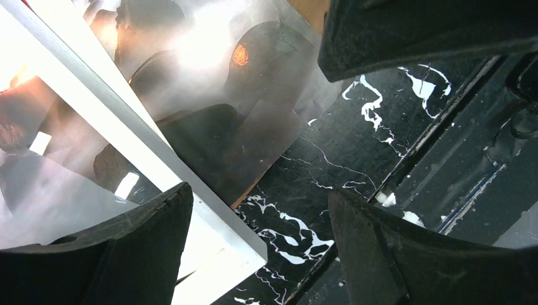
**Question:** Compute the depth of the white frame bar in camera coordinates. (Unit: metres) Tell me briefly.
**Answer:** The white frame bar lies at roughly 0.168 m from the camera.

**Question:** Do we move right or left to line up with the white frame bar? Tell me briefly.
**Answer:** For alignment with the white frame bar, the direction of travel is left.

